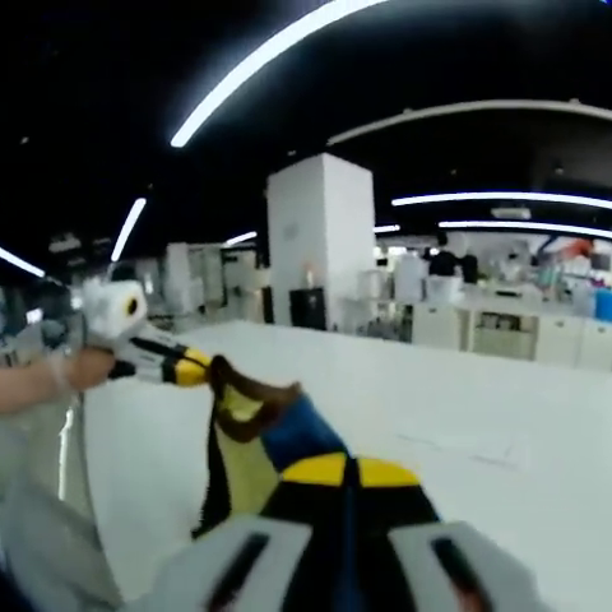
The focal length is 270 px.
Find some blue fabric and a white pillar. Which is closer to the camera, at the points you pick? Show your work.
Blue fabric: at (301, 434), depth ≈ 14.1 cm
White pillar: at (321, 198), depth ≈ 271.2 cm
Depths: 14.1 < 271.2
Closer: blue fabric
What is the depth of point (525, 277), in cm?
482.1
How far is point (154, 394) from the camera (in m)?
0.678
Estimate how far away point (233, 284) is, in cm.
584.2
